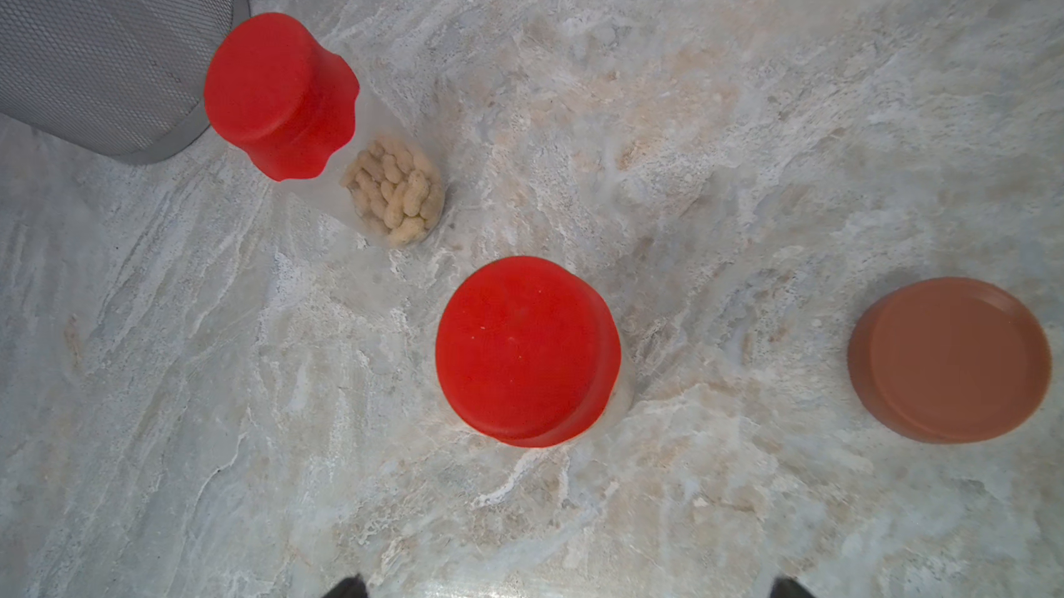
As far as I can tell, the jar at pixel (289,104) is 7.9 inches from the camera.
Measured across, the jar at pixel (289,104) comes to 2.7 inches.
The vector from the brown lid at pixel (948,356) to the jar at pixel (289,104) has a length of 13.8 inches.
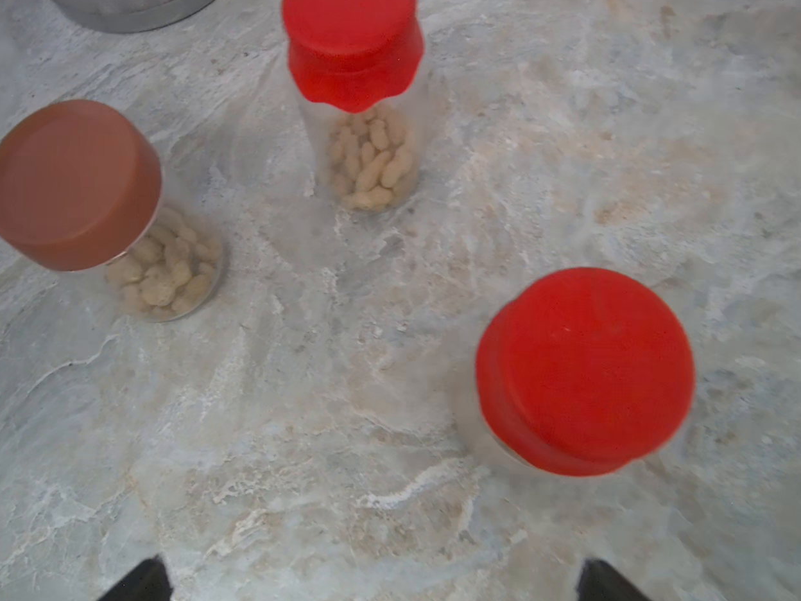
As far as I can tell, the brown lid is 8.5 inches from the camera.
Measured across, the brown lid comes to 3.4 inches.
The vector from the brown lid at pixel (74,176) to the red-lidded jar at pixel (575,385) has a length of 9.7 inches.
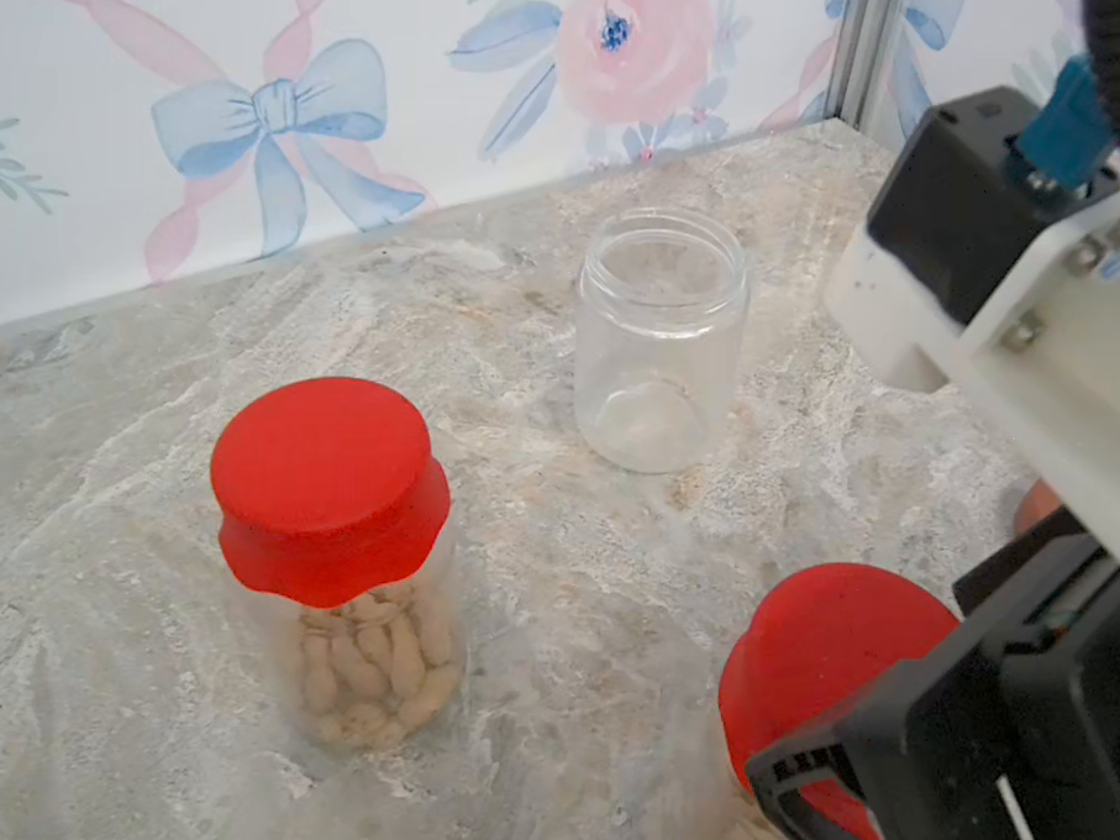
As far as I can tell, the jar at pixel (330,484) is 9.6 inches from the camera.
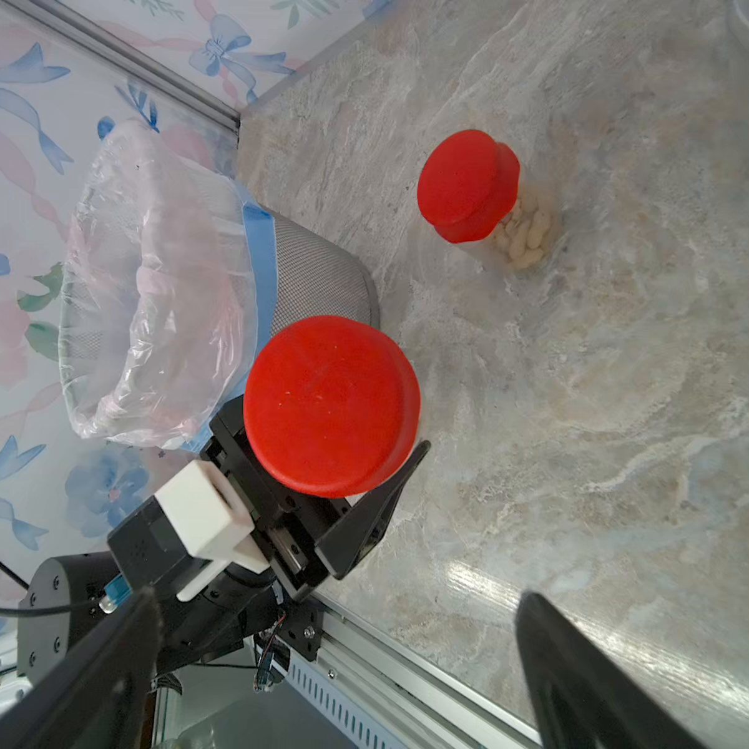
As far as I can tell, the jar at pixel (482,201) is 11.5 inches from the camera.
